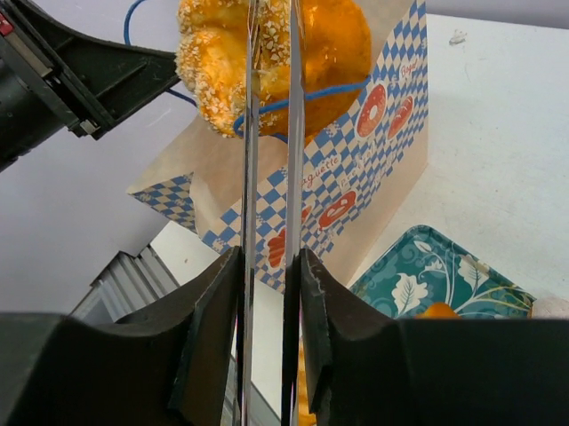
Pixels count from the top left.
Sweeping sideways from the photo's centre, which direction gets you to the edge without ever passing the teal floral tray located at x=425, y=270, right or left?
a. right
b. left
b
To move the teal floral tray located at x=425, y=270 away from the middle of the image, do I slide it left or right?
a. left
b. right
b
